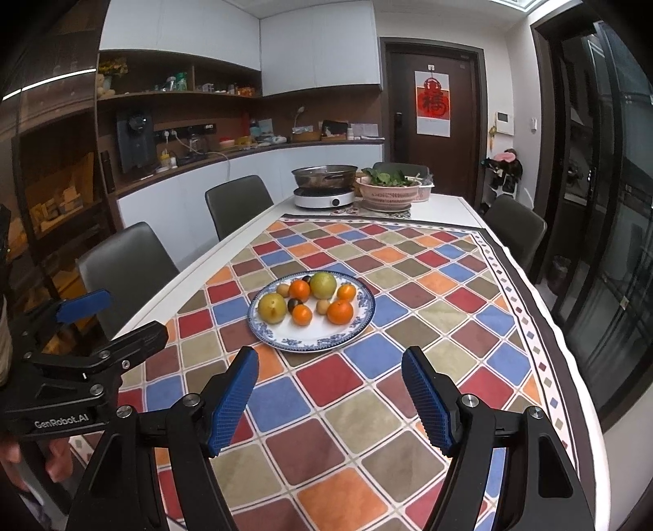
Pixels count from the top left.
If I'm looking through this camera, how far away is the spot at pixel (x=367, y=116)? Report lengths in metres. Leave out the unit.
1.87
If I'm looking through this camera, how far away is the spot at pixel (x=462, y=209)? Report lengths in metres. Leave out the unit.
0.93
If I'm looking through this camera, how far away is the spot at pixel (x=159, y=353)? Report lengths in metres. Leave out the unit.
0.35
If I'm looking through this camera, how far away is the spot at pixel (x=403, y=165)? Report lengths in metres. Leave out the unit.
1.39
